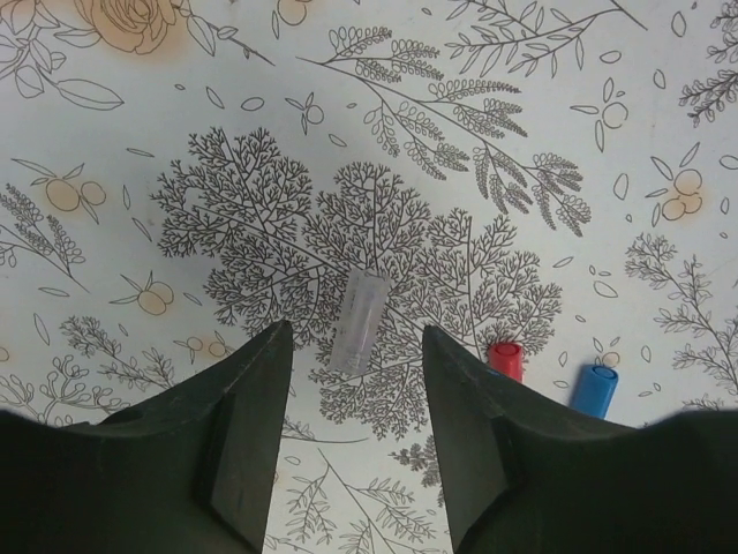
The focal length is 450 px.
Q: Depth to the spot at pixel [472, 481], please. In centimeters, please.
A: 8.2
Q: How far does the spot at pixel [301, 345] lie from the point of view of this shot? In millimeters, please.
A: 179
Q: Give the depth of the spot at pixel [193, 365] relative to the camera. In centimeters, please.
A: 18.3
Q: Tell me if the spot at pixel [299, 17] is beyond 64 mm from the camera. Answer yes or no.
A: yes
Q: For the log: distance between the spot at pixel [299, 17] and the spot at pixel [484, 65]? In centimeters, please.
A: 5.9
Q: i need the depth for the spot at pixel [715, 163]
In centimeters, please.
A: 15.1
